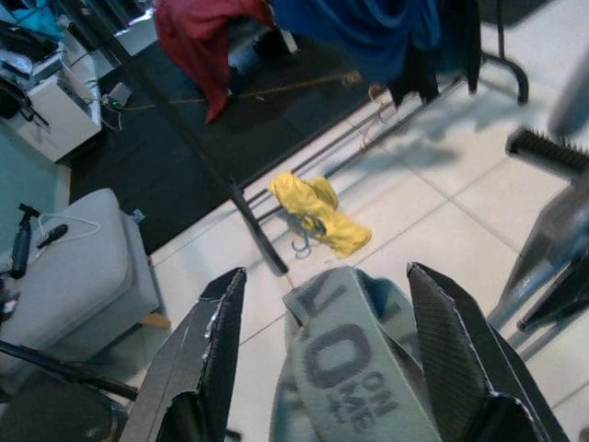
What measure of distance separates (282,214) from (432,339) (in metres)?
1.105

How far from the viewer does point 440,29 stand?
0.935 metres

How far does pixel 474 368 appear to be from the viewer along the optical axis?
0.071 metres

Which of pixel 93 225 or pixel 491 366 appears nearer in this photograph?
pixel 491 366

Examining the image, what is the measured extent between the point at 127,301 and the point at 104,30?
62.7cm

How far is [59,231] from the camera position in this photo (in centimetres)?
106.7

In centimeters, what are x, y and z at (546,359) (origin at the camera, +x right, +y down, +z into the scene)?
(50.2, 28.0, 74.7)

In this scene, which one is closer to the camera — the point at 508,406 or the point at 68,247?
the point at 508,406

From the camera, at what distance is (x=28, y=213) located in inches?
46.92

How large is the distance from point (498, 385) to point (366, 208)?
3.517 ft

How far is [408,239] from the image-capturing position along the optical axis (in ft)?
3.326

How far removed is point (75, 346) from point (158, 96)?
66.7 centimetres

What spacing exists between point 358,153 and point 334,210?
217 millimetres

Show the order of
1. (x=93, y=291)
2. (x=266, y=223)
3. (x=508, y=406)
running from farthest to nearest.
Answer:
(x=266, y=223), (x=93, y=291), (x=508, y=406)

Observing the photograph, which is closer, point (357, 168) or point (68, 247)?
point (68, 247)

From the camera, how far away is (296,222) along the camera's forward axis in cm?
115.4

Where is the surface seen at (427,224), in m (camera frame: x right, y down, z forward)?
(0.359, 0.009, 1.024)

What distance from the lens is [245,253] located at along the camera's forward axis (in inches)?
45.50

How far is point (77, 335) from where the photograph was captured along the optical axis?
93.1cm

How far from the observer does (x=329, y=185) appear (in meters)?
1.129

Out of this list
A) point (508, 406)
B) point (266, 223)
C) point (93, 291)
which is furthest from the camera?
point (266, 223)

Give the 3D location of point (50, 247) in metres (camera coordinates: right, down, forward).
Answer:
(-0.705, 0.074, 1.047)

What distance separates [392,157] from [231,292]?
1177mm
